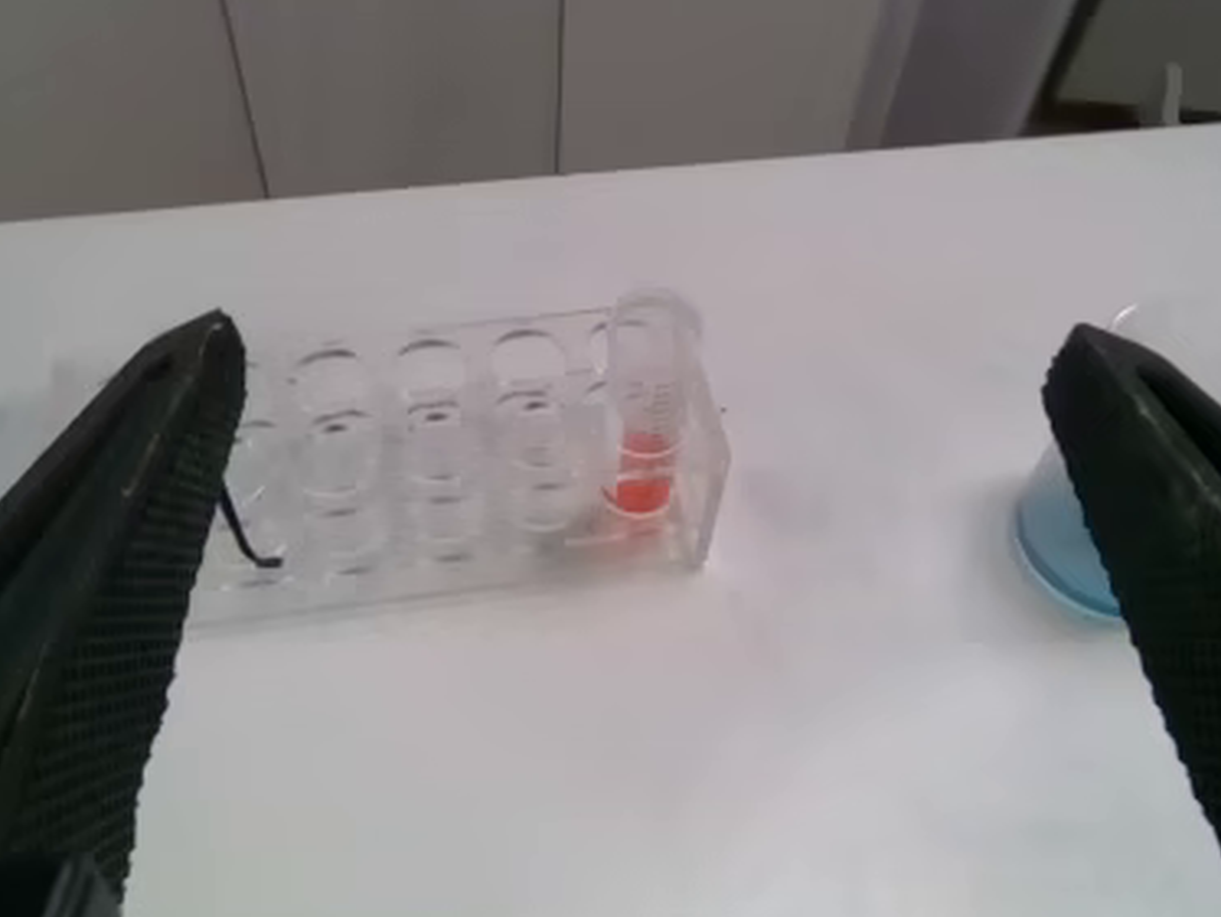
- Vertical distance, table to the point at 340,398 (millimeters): 63
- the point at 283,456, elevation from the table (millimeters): 63
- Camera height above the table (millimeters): 362
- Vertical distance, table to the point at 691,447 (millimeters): 61
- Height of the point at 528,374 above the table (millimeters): 64
